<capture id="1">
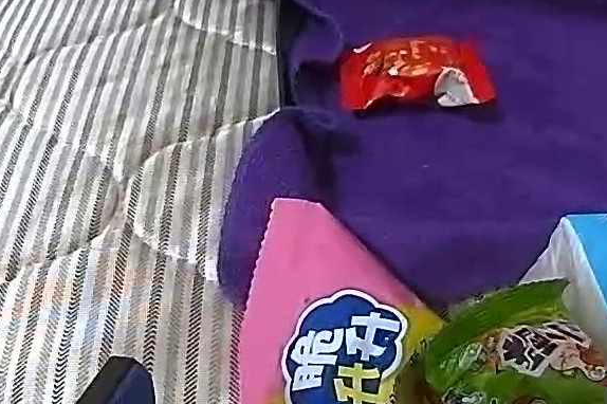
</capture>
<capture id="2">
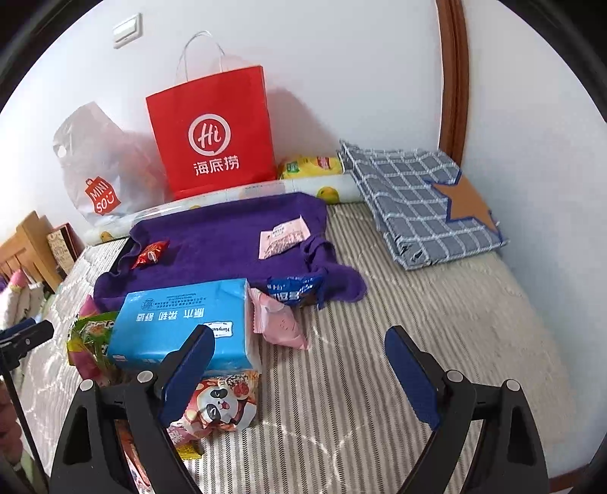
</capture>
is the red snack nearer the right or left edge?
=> left
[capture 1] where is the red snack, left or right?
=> right
